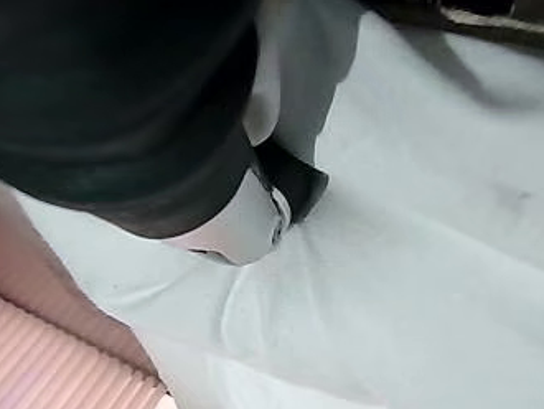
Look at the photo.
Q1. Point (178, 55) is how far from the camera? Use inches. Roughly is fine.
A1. Estimated at 3 inches.

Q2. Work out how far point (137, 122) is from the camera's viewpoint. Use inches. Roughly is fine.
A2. 3 inches from the camera.

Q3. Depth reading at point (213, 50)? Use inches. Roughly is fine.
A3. 4 inches from the camera.

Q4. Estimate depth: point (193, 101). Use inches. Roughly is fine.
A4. Point (193, 101) sits about 4 inches away.

